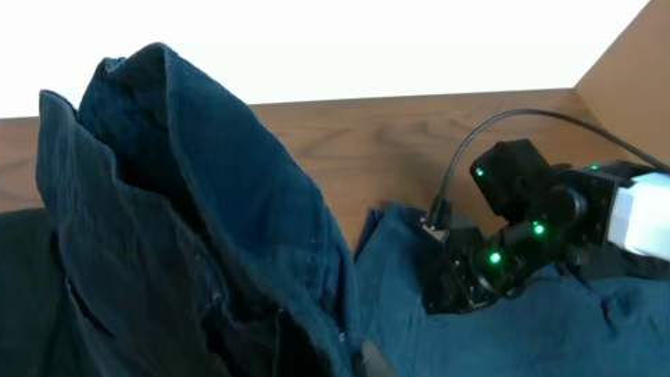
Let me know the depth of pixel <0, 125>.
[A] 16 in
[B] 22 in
[B] 22 in

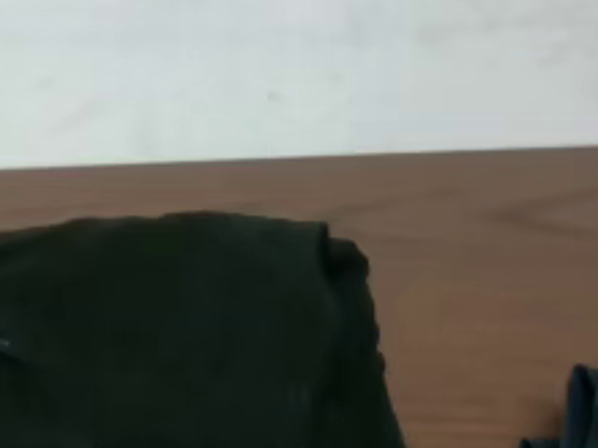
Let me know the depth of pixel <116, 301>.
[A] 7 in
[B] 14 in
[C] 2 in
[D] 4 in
[B] 14 in

